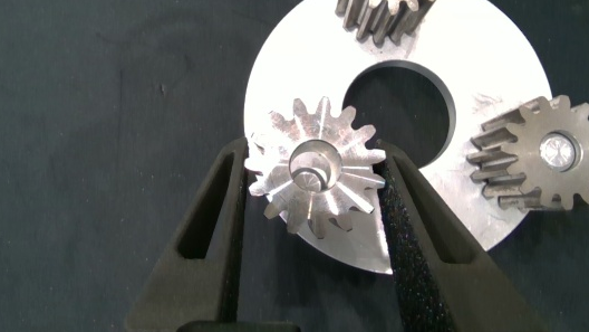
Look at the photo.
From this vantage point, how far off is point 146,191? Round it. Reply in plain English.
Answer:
Point 146,191 lies at roughly 6 inches from the camera.
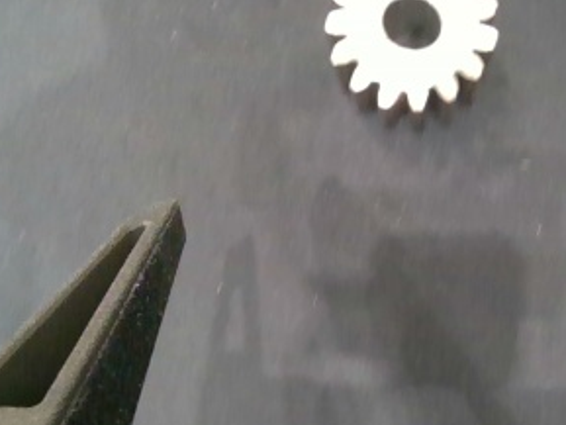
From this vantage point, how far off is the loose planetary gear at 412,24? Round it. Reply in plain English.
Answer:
The loose planetary gear at 412,24 lies at roughly 6 inches from the camera.
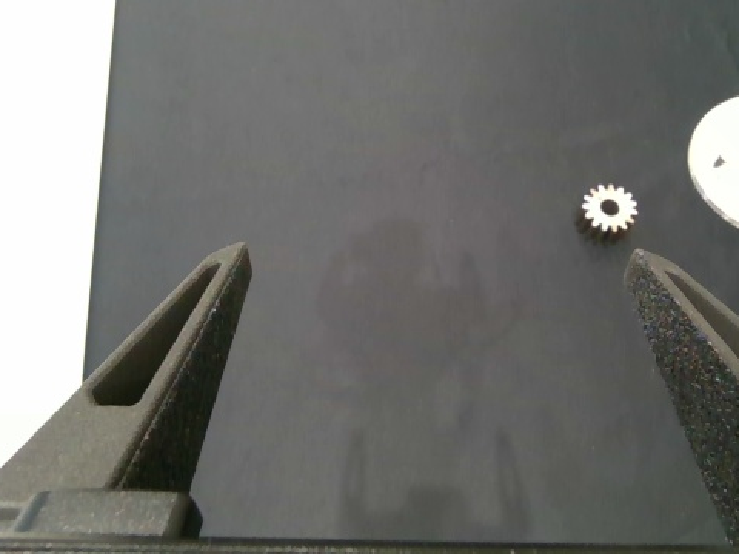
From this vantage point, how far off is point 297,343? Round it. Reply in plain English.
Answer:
Point 297,343 lies at roughly 16 inches from the camera.
